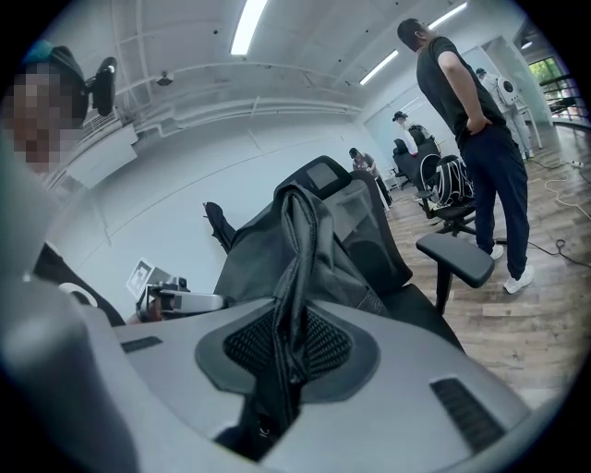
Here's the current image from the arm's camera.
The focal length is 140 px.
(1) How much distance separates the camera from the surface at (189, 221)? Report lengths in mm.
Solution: Approximately 1505 millimeters
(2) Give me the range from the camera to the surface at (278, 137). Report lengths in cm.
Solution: Approximately 233.7 centimeters
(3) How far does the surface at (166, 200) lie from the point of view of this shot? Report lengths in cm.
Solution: Approximately 139.3 centimeters
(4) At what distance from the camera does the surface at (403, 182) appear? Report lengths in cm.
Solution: Approximately 336.5 centimeters
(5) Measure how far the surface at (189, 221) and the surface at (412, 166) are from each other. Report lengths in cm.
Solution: Approximately 255.2 centimeters
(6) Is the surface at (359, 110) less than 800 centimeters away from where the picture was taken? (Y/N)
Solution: Y
